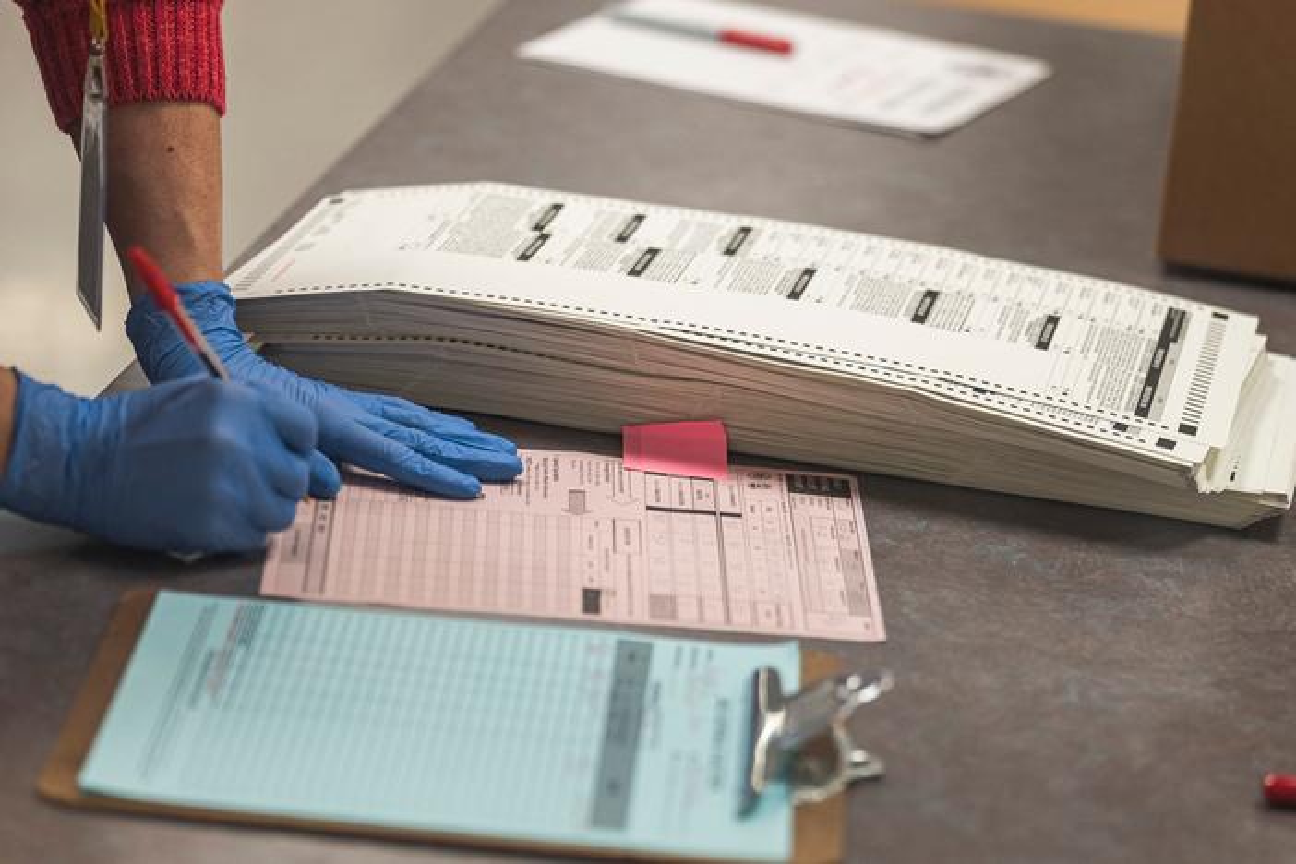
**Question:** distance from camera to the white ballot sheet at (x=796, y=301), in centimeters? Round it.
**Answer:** 114 centimeters

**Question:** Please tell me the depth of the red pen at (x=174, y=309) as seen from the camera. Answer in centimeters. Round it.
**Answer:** 102 centimeters

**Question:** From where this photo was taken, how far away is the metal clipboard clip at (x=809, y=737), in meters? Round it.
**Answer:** 0.93 meters

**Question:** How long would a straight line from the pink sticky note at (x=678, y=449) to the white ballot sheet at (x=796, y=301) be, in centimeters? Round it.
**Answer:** 9 centimeters

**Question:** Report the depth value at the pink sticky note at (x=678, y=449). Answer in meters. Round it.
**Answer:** 1.12 meters

